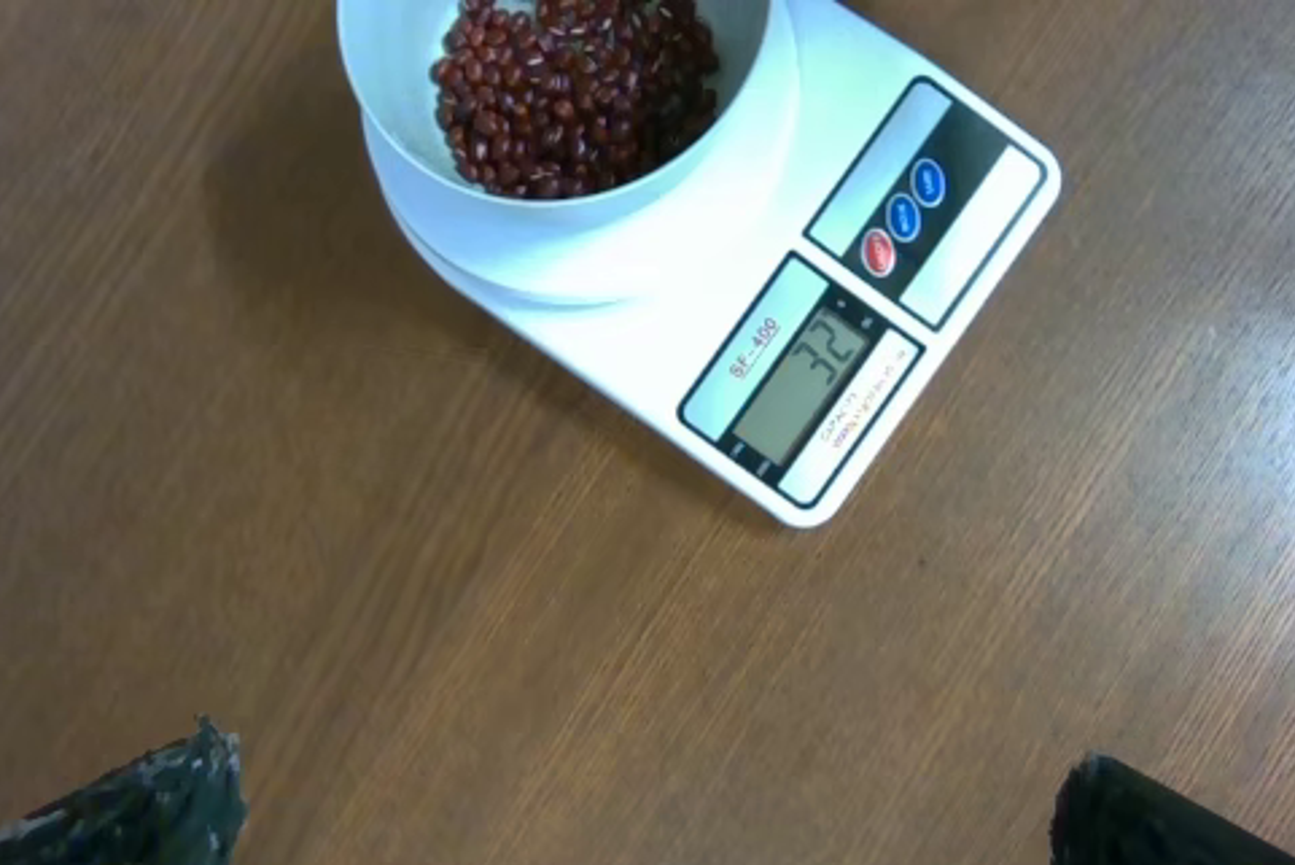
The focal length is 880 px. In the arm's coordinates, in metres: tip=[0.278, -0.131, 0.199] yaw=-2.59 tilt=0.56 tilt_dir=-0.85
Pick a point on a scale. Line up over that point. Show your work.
Scale: at (757, 305)
Going straight down, the gripper lands at: (721, 644)
Error right in the image ≈ 0.013 m
Error up in the image ≈ 0.112 m
Image right, in the arm's axes = (cos(yaw), sin(yaw)) = (cos(-2.59), sin(-2.59)) = (-0.852, -0.524)
Image up, in the arm's axes = (-sin(yaw), cos(yaw)) = (0.524, -0.852)
Move = error right × image right + error up × image up = 0.013 × (-0.852, -0.524) + 0.112 × (0.524, -0.852) = (0.048, -0.102) m
Goal = tip + move = (0.278, -0.131) + (0.048, -0.102) = (0.326, -0.233) m
Distance to move = √(0.048² + (-0.102)²) = 0.113 m
Lined up before moving (within 0.02 m)? 0.113 ≥ 0.02, so no
